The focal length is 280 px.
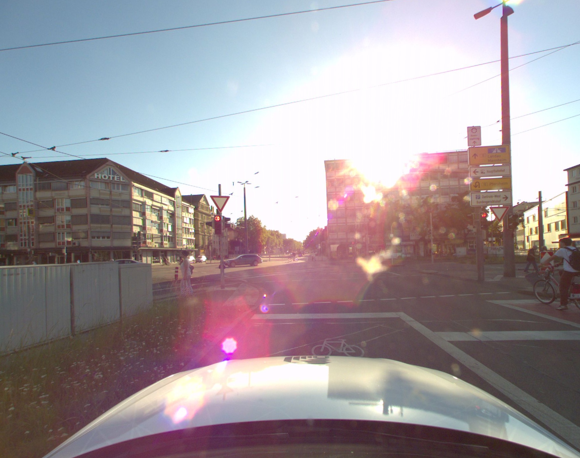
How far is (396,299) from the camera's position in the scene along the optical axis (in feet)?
27.8

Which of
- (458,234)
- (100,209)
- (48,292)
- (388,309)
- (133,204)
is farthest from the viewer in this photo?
(133,204)

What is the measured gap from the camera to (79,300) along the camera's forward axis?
4.46 meters

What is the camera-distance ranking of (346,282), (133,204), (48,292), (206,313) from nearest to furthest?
1. (48,292)
2. (206,313)
3. (346,282)
4. (133,204)

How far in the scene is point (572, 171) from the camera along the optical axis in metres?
50.9

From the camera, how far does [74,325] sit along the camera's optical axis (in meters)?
4.29

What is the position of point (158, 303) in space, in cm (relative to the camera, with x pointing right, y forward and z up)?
(-269, 579, -152)

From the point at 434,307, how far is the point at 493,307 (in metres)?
1.43

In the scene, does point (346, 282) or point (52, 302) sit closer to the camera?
point (52, 302)

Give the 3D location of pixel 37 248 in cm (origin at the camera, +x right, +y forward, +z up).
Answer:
(-4564, 5292, -366)

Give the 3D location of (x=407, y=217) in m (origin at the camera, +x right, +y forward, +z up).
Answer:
(22.92, 52.98, 2.04)

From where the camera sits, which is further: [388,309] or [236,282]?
[236,282]

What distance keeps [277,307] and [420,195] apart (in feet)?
174

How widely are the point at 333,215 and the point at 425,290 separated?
4595cm

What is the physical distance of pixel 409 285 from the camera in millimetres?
11530

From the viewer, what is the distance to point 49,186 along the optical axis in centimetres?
5302

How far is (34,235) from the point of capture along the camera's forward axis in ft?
173

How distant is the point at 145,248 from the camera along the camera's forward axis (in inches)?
2298

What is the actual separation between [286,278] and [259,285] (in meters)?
3.31

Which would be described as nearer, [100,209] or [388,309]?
[388,309]

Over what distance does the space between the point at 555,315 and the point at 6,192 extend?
7601 centimetres

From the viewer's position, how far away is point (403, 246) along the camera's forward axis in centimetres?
5266

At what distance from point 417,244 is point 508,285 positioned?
47390 mm
